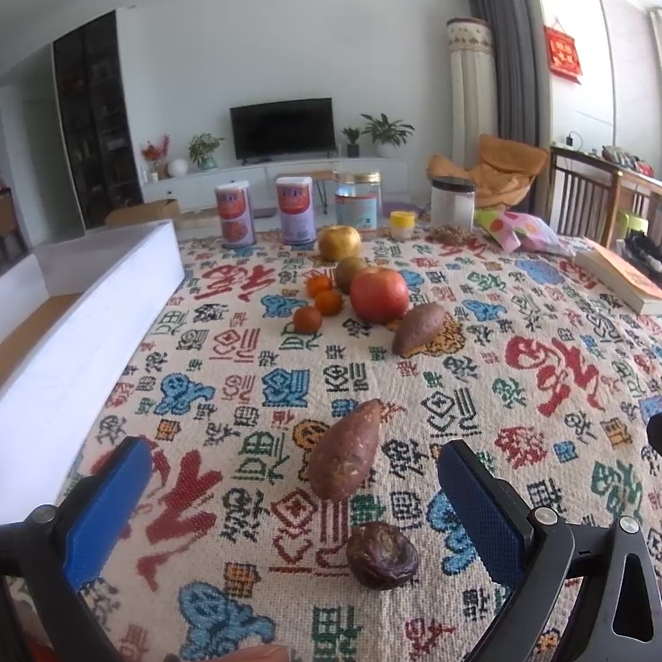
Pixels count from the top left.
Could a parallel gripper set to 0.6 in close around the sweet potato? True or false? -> False.
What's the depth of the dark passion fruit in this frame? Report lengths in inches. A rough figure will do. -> 6 in.
